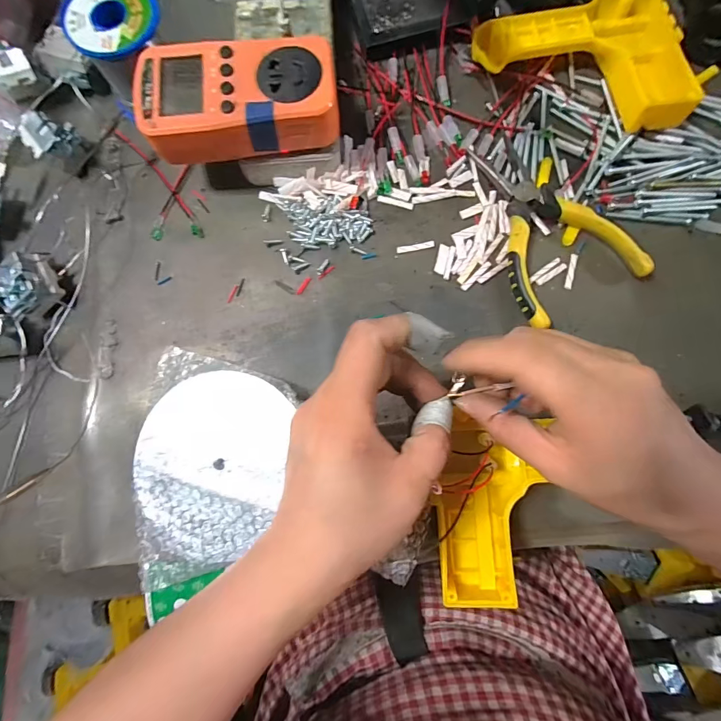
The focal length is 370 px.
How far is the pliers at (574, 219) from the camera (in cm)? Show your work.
Edges: (468, 150), (651, 275)
Physical span parallel to the image plane: about 16.4 cm
Apparent span = sqrt((651 - 468)^2 + (275 - 150)^2) = 222 px
Depth = focal length * physical span / apparent span = 370 * 16.4 / 222 = 27.3 cm
